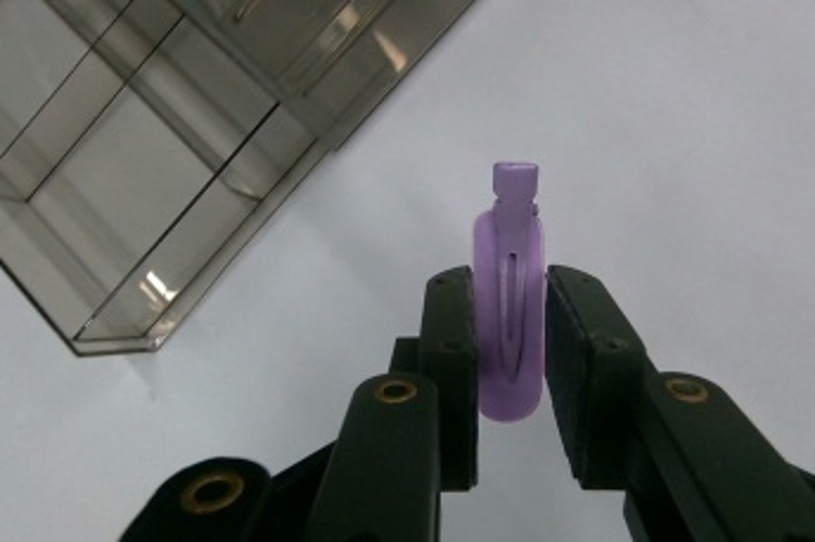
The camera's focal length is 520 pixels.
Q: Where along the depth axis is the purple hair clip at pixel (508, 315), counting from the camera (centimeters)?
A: 9.9 centimeters
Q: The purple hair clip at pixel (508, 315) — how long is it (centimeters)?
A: 5.1 centimeters
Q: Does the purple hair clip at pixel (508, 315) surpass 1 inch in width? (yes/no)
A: no
